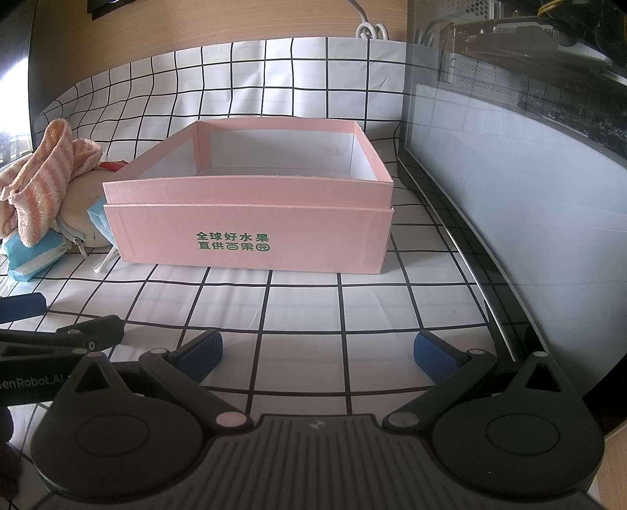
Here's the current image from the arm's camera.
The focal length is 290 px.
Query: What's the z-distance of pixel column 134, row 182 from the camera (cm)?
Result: The depth is 16.4 centimeters.
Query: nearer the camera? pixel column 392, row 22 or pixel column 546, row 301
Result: Closer: pixel column 546, row 301
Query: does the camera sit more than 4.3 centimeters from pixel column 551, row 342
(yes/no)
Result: Yes.
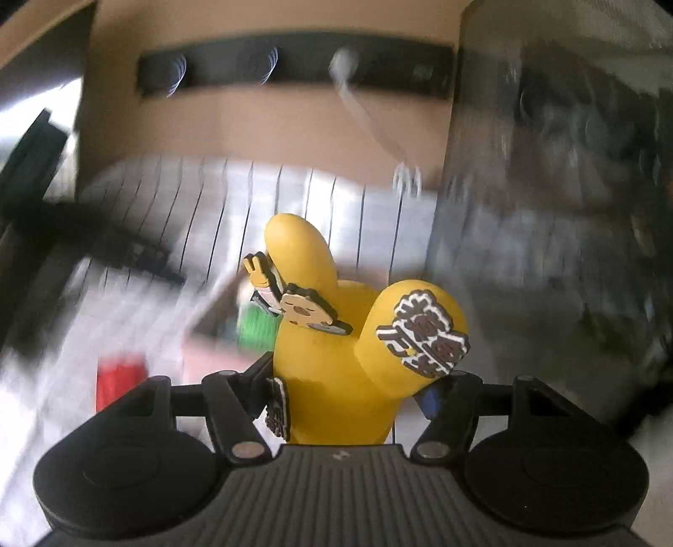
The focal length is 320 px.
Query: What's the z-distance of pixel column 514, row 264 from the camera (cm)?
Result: The depth is 20.1 centimeters.
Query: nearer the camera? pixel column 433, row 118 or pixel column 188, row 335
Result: Closer: pixel column 188, row 335
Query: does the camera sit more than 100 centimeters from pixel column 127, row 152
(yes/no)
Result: No.
